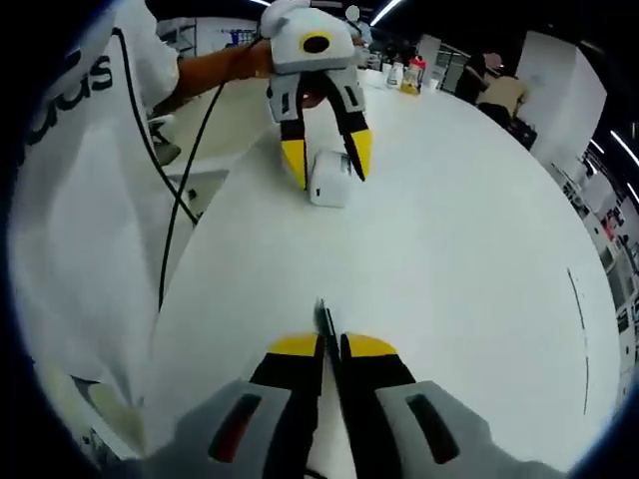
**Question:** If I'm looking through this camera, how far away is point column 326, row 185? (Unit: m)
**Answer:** 0.179 metres.

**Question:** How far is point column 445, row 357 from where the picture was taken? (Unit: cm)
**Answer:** 12.5 centimetres.

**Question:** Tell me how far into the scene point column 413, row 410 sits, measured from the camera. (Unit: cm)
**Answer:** 4.7 centimetres.

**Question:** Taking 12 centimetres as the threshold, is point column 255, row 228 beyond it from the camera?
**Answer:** Yep.

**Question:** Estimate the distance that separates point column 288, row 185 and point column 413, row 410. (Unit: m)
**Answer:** 0.216 metres.

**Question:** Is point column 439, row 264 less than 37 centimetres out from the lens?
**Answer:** Yep.

